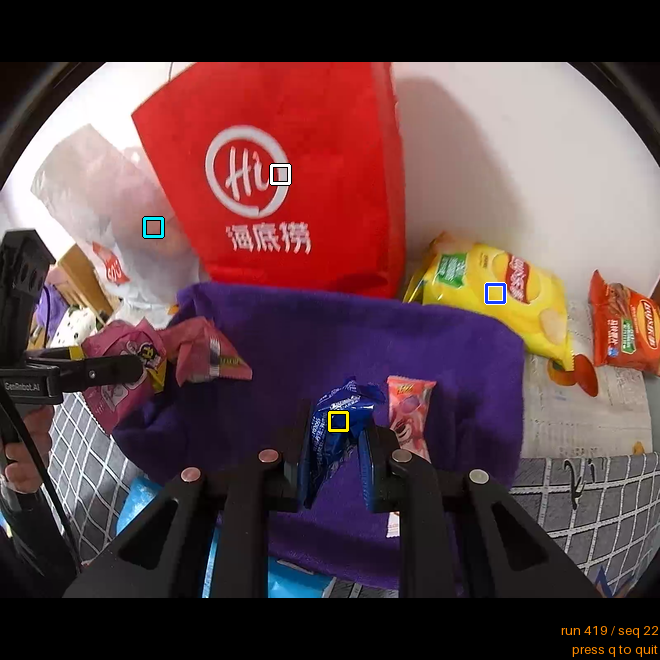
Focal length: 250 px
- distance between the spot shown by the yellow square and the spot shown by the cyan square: 31 centimeters
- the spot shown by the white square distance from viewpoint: 15 centimeters
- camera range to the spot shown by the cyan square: 23 centimeters
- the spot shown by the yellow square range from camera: 9 centimeters
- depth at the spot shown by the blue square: 20 centimeters
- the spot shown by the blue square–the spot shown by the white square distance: 21 centimeters
